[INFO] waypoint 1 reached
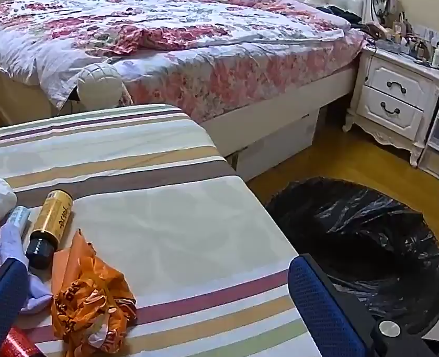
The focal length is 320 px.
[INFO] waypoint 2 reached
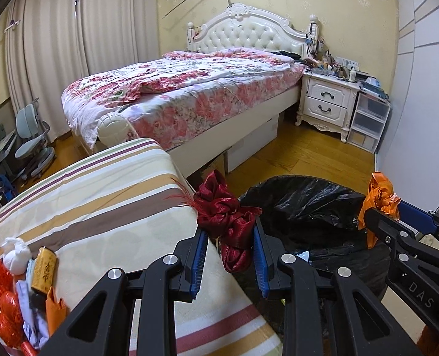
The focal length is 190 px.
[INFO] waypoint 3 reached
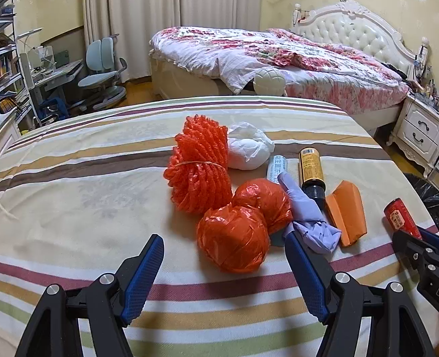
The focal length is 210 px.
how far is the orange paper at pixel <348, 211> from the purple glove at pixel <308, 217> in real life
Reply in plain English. Straight-line distance, the purple glove at pixel <308, 217> to the orange paper at pixel <348, 211>: 43 mm.
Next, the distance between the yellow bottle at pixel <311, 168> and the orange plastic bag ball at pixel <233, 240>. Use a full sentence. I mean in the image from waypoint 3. The orange plastic bag ball at pixel <233, 240> lies at a distance from the yellow bottle at pixel <311, 168> of about 114 mm.
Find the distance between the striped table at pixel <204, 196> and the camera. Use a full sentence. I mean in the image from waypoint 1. Measured from the camera, the striped table at pixel <204, 196> is 294 mm away.
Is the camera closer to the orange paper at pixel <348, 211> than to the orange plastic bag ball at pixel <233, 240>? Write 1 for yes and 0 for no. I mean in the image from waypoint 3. 0
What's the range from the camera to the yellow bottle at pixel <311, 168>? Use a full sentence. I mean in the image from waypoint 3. The yellow bottle at pixel <311, 168> appears at a camera distance of 178 mm.
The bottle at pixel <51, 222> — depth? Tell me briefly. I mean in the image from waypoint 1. The bottle at pixel <51, 222> sits 215 mm from the camera.
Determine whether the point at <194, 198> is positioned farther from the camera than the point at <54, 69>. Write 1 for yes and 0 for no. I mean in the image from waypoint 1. 0
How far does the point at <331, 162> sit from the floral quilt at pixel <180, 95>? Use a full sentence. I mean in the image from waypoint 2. Going straight from the floral quilt at pixel <180, 95> to the point at <331, 162> covers 1182 mm.
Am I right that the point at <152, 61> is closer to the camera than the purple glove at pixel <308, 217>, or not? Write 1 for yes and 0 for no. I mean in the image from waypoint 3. 0
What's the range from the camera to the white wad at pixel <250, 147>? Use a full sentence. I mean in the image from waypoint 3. Measured from the camera, the white wad at pixel <250, 147> is 183 mm away.
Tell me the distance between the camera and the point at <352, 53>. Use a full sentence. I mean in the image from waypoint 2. The camera sees the point at <352, 53> at a depth of 1194 mm.
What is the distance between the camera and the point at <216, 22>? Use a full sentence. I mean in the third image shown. The range from the camera to the point at <216, 22> is 2260 mm.
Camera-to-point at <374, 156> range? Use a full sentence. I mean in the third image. The distance between the lens and the point at <374, 156> is 235 mm.
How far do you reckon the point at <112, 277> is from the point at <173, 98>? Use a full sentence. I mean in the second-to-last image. Between the point at <112, 277> and the point at <173, 98>, the distance is 637 mm.
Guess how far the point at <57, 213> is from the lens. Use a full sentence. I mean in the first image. The image puts the point at <57, 213> at a depth of 224 mm.
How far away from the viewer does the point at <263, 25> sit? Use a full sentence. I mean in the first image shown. The point at <263, 25> has a depth from the camera of 1158 mm.
